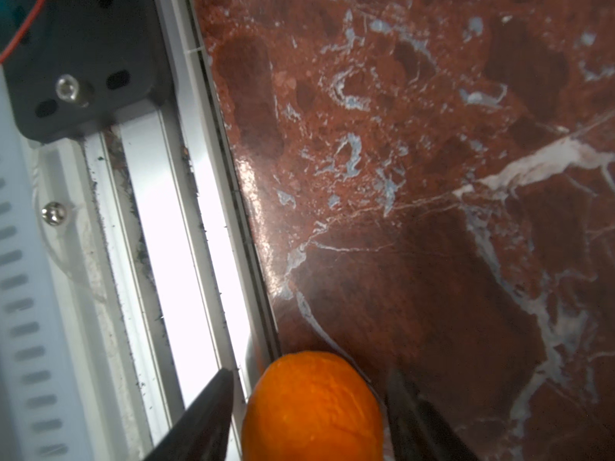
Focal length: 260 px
From the lens, the orange at 311,407 is about 75 millimetres away.
Of pixel 132,438 and pixel 225,377, the one in front from the camera's view is pixel 225,377.
The image puts pixel 215,351 at a depth of 114 millimetres.
